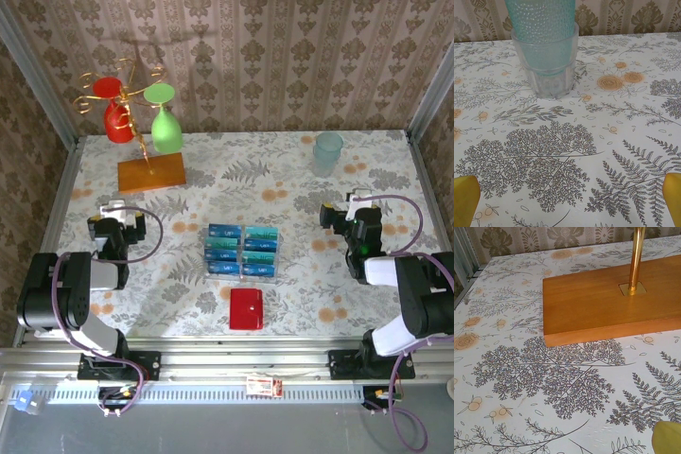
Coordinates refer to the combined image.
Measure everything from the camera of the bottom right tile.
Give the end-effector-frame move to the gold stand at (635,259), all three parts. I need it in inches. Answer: 3.7 inches right, 2.7 inches up, 6.8 inches forward
